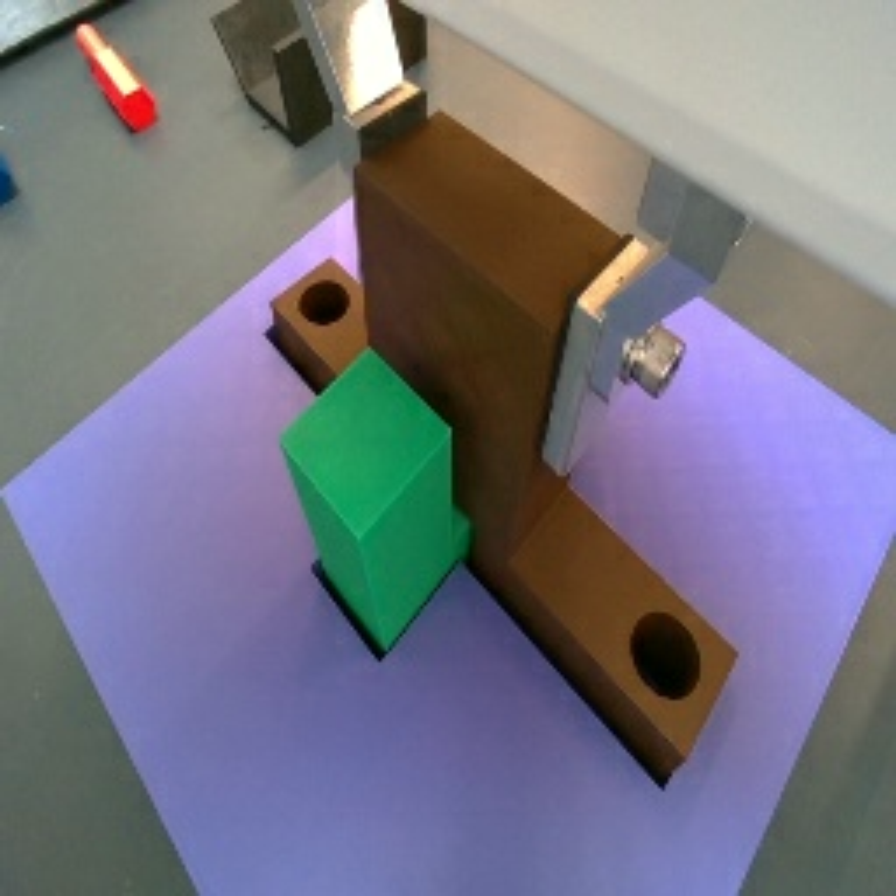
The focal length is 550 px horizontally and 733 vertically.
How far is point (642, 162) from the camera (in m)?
0.344
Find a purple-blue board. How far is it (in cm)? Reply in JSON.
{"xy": [176, 614], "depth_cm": 17.0}
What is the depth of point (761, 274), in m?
0.299
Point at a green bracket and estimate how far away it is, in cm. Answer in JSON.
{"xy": [365, 491], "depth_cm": 12.3}
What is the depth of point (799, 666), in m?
0.158
